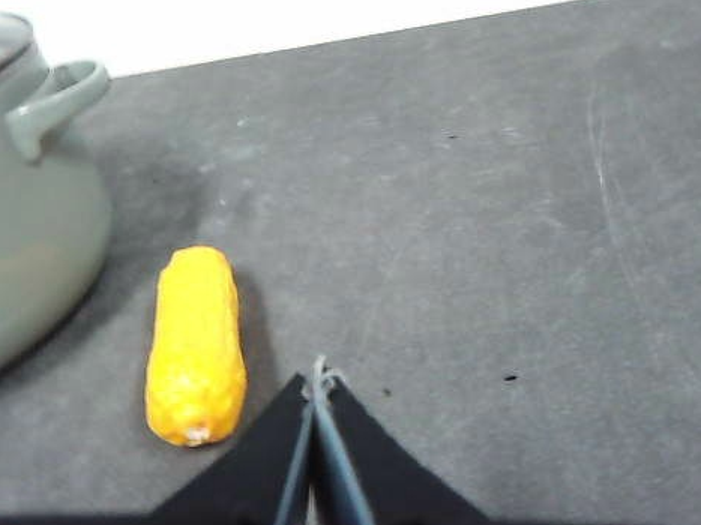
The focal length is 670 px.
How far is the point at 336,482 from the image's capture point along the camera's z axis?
0.323ft

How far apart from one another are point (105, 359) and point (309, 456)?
25.5 cm

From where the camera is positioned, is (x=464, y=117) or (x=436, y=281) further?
(x=464, y=117)

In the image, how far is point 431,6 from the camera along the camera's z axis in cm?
70.4

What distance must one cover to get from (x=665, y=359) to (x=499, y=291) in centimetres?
8.0

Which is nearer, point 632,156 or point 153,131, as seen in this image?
point 632,156

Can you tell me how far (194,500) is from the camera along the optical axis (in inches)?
3.23

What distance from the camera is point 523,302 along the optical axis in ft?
1.071

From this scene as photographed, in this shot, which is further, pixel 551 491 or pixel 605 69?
pixel 605 69

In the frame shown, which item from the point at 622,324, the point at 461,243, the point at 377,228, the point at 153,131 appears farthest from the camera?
the point at 153,131

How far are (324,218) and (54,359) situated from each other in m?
0.175

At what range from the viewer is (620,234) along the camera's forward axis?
0.358 metres

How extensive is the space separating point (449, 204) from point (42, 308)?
0.766 ft

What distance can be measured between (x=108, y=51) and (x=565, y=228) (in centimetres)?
56.3

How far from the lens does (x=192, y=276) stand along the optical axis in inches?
12.93

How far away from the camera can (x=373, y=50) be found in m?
0.682

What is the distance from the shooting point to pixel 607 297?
319mm

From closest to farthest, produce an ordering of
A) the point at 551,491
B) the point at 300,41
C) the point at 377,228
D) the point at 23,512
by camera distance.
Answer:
1. the point at 551,491
2. the point at 23,512
3. the point at 377,228
4. the point at 300,41

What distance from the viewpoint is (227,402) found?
0.272 metres

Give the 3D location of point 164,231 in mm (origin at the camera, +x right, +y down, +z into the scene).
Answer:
(-122, -20, 440)

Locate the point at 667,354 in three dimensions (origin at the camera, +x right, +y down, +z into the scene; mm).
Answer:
(130, 38, 285)

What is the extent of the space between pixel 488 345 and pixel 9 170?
0.760 ft

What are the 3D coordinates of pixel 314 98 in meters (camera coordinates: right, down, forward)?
(-0.032, -0.145, 0.595)
